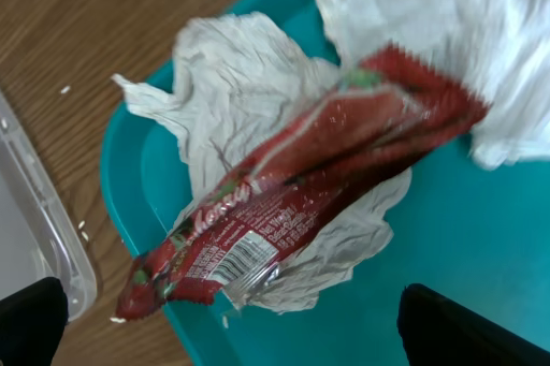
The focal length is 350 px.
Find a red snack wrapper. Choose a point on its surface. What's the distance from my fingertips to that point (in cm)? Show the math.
Where the fingertips would meet: pixel (231, 297), depth ≈ 9.5 cm
Red snack wrapper: pixel (396, 108), depth ≈ 10.9 cm
Ahead = object depth − fingertip depth = 10.9 − 9.5 = 1.4 cm
Right of the fingertips ≈ 5.2 cm
Down from the fingertips ≈ -5.4 cm
Distance = √(ahead² + right² + down²) = √(1.4² + 5.2² + (-5.4)²) = 7.6 cm
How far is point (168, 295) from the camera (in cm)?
14.0
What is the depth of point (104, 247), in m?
0.21
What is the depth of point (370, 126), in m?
0.11
